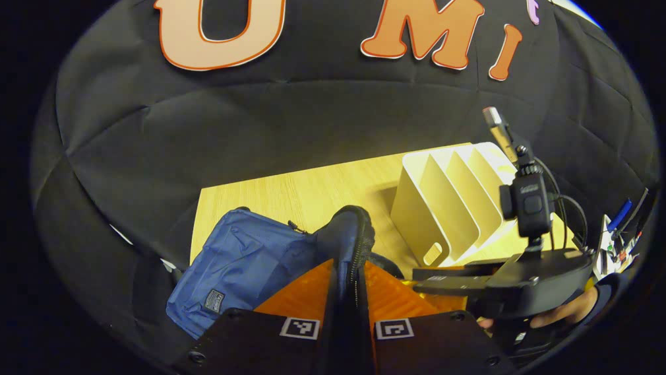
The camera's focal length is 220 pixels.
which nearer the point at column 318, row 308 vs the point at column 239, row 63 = the point at column 318, row 308
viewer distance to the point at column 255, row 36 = 28.4 centimeters
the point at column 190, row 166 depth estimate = 50.1 centimeters
